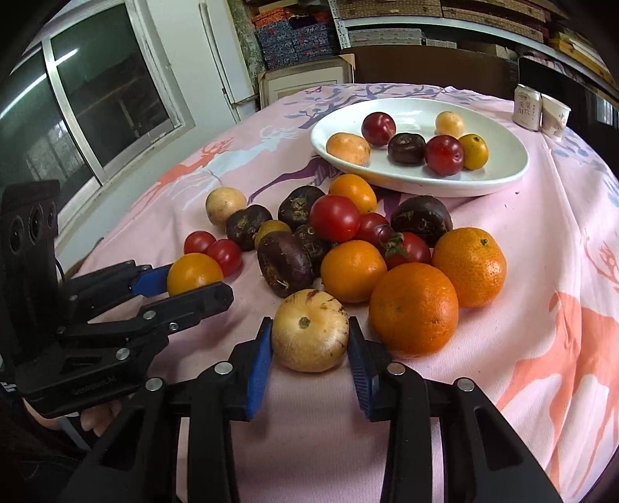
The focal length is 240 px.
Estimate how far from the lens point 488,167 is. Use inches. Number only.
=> 7.4
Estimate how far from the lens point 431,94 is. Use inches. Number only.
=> 16.0
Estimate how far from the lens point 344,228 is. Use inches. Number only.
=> 4.9
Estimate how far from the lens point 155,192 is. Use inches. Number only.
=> 12.9
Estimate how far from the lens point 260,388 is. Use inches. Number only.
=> 3.1
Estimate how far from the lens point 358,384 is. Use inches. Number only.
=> 3.4
